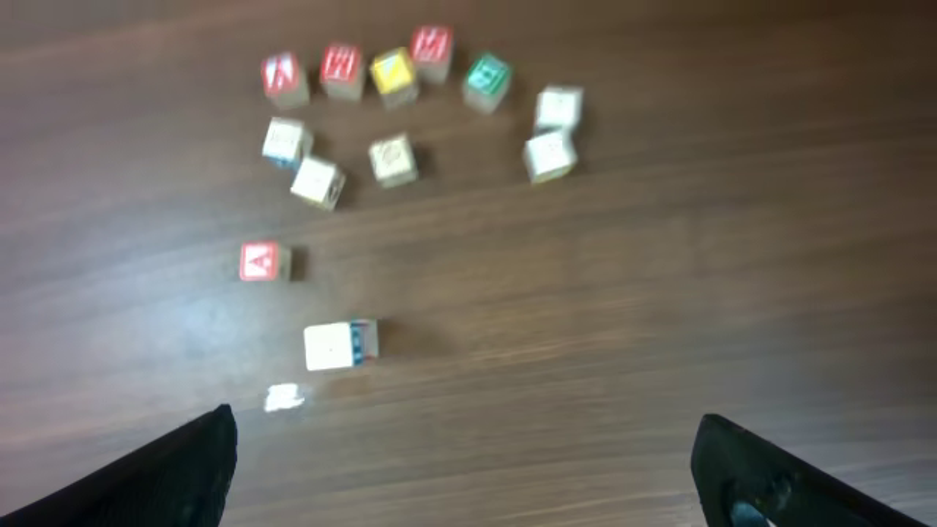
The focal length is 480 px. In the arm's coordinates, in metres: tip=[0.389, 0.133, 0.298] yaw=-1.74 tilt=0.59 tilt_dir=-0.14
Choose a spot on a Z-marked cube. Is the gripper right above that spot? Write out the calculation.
Z-marked cube: pixel (343, 341)
Spot straight below the gripper: (474, 362)
Error right in the image ≈ -0.089 m
Error up in the image ≈ 0.016 m
Image right, in the arm's axes = (cos(yaw), sin(yaw)) = (cos(-1.74), sin(-1.74)) = (-0.168, -0.986)
Image up, in the arm's axes = (-sin(yaw), cos(yaw)) = (0.986, -0.168)
Move = error right × image right + error up × image up = -0.089 × (-0.168, -0.986) + 0.016 × (0.986, -0.168) = (0.031, 0.085) m
Goal = tip + move = (0.389, 0.133) + (0.031, 0.085) = (0.420, 0.218) m
Length of the move = √(0.031² + 0.085²) = 0.090 m
Lined up (within 0.02 m)? 0.090 ≥ 0.02, so no
